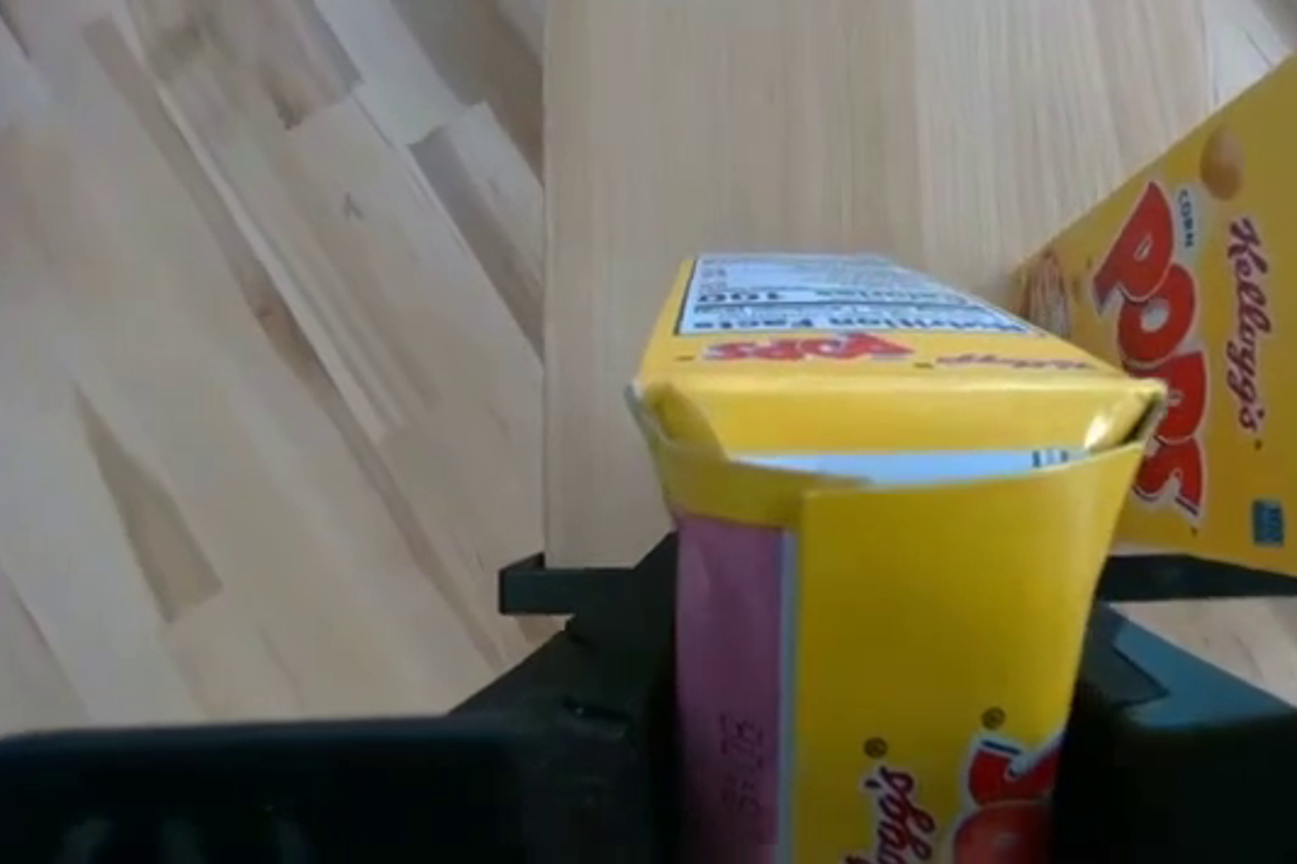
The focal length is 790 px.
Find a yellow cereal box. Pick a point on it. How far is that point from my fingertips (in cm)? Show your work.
Where the fingertips would meet: pixel (832, 563), depth ≈ 10.9 cm
Yellow cereal box: pixel (886, 548), depth ≈ 5.6 cm
Ahead = object depth - fingertip depth = 5.6 - 10.9 = -5.3 cm
Right of the fingertips ≈ -0.1 cm
Down from the fingertips ≈ -1.0 cm
Total distance = sqrt(ahead^2 + right^2 + down^2) = sqrt((-5.3)^2 + (-0.1)^2 + (-1.0)^2) = 5.4 cm
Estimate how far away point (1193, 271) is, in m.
0.134
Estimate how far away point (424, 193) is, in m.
0.376
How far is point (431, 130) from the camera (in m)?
0.377
